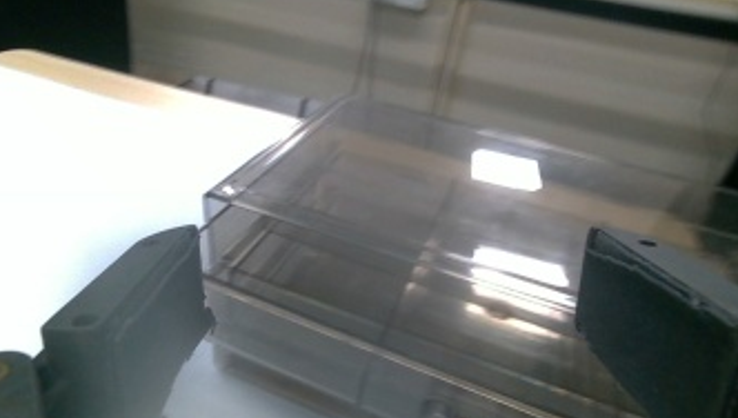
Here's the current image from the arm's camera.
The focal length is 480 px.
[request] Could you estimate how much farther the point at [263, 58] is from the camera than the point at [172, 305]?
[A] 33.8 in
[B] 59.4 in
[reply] [B] 59.4 in
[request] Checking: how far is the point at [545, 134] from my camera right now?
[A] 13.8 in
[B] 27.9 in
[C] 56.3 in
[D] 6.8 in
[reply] [C] 56.3 in
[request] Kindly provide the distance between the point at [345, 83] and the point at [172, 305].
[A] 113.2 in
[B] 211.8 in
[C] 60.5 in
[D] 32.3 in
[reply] [C] 60.5 in
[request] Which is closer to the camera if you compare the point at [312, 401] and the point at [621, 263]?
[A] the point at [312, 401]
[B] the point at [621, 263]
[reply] [B] the point at [621, 263]
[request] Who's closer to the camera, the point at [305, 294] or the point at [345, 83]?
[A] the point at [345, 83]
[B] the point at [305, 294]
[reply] [B] the point at [305, 294]
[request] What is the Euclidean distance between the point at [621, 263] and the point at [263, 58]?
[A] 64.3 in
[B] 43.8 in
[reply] [A] 64.3 in
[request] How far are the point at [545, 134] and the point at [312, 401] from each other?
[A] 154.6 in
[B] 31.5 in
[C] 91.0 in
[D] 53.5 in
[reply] [D] 53.5 in
